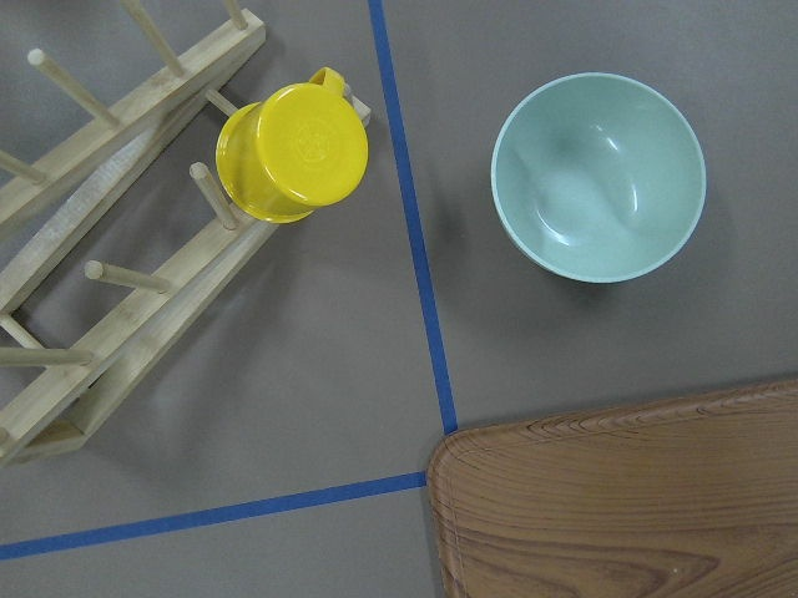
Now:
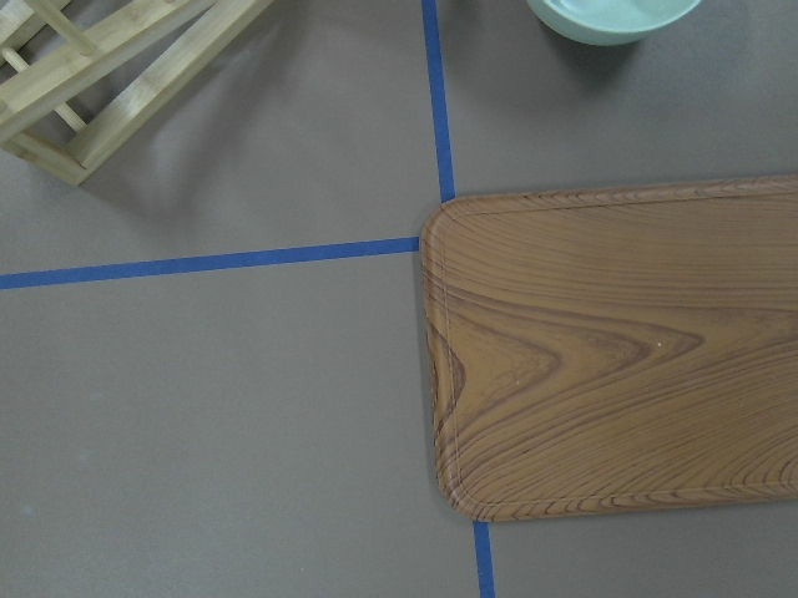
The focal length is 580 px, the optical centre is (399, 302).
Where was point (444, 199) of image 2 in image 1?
[447, 431]
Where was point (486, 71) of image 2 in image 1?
[479, 298]
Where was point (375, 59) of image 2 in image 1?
[368, 294]
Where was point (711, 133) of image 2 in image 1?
[706, 344]
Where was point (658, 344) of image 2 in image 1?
[675, 570]
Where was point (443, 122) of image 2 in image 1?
[440, 353]
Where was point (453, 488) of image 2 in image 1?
out of view
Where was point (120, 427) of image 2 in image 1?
out of view
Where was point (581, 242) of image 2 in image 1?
[588, 471]
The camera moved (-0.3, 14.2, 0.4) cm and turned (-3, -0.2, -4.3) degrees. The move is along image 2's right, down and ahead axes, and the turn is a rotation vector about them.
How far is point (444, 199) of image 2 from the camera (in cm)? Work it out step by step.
In image 1: (447, 431)
Lens distortion: small
Corrected for the turn = (447, 431) rotated by (3, 0.2, 4.3) degrees = (440, 403)
Shift in y = 403 - 199 = 204 px
Pixels from centre = 403 - 302 = 101 px
Depth = (focal length * move down - pixels from centre * move ahead) / shift = (580 * 14.2 - 101 * 0.4) / 204 = (8236 - 40.4) / 204 = 8195.6 / 204 = 40.2 cm
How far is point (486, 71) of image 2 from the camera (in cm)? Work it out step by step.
In image 1: (479, 298)
Lens distortion: small
Corrected for the turn = (479, 298) rotated by (3, 0.2, 4.3) degrees = (482, 274)
Shift in y = 274 - 71 = 203 px
Pixels from centre = 274 - 302 = -28 px
Depth = (focal length * move down - pixels from centre * move ahead) / shift = (580 * 14.2 - (-28) * 0.4) / 203 = (8236 - (-11.2)) / 203 = 8247.2 / 203 = 40.6 cm
